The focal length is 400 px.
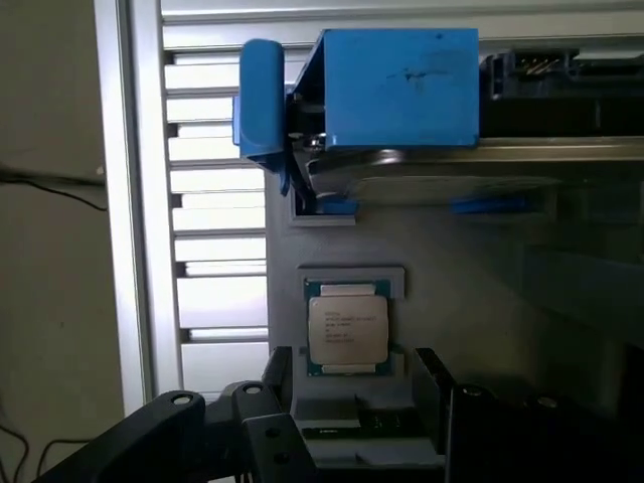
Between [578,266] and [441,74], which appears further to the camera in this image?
[578,266]

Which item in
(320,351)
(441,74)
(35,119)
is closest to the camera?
(441,74)

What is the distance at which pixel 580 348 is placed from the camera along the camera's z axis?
0.223 metres

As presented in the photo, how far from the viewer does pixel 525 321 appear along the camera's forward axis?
223 mm

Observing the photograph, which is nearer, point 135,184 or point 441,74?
point 441,74

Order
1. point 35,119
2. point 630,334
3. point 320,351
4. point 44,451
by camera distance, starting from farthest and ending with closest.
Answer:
point 44,451, point 35,119, point 320,351, point 630,334

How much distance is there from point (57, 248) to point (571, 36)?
1.202 m

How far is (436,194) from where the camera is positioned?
0.156 m

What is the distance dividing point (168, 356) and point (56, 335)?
3.535 feet

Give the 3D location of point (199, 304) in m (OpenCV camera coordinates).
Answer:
(-0.072, 0.034, 0.233)

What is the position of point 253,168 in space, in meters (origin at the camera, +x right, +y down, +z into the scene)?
(-0.039, -0.044, 0.225)

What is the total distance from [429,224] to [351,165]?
0.150 meters

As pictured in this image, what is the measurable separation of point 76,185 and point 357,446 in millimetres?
581

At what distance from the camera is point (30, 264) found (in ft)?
3.497

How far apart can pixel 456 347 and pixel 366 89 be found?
19.4cm

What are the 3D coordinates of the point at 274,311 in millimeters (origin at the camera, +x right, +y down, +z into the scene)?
(-27, 37, 225)

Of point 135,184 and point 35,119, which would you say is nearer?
point 135,184

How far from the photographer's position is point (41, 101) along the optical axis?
1.020 m

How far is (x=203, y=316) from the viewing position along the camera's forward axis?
23.3 cm

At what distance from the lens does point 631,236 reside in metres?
0.216

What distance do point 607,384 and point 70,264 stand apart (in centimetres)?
118.7

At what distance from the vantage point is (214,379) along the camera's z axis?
0.775 feet

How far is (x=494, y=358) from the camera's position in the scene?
0.225 metres
